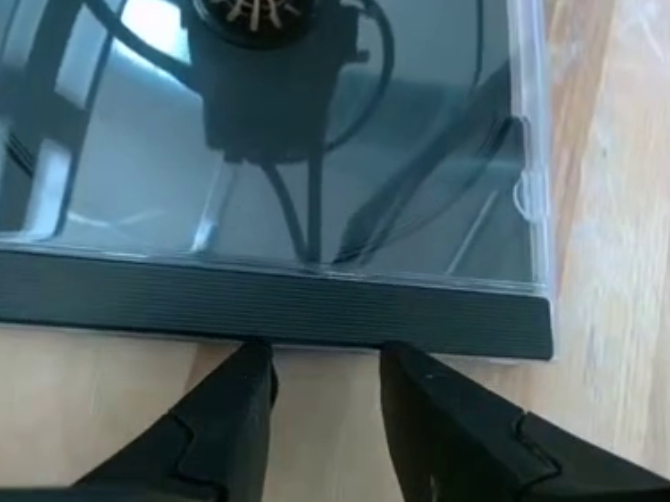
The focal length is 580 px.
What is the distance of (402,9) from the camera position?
116 millimetres

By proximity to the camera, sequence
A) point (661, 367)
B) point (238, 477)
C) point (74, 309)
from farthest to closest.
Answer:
point (661, 367) → point (74, 309) → point (238, 477)

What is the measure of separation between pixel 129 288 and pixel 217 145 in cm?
3.3

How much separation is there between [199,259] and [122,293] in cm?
1.5

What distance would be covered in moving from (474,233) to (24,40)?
0.296 ft

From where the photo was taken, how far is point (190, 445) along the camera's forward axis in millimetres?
64

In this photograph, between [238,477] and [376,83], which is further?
[376,83]

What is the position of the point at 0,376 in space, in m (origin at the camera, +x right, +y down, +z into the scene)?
(-0.052, 0.020, 0.084)

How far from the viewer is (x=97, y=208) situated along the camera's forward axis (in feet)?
0.326

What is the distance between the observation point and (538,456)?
6.6cm

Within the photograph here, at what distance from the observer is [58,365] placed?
88mm

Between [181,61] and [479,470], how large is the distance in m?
0.088

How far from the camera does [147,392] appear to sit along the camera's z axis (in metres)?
0.093

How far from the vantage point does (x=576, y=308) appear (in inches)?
4.31

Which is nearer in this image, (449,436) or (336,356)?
(449,436)

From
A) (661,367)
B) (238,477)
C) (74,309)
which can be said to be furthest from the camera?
(661,367)

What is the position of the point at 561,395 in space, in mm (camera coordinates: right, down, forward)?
(39, 25, 106)

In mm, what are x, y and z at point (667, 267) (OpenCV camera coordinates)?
(61, 3, 115)

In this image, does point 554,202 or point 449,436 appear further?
point 554,202

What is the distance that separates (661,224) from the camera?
0.116 m

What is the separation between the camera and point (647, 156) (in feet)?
0.388

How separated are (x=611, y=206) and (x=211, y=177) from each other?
2.96 inches

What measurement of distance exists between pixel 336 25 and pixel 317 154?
26 millimetres
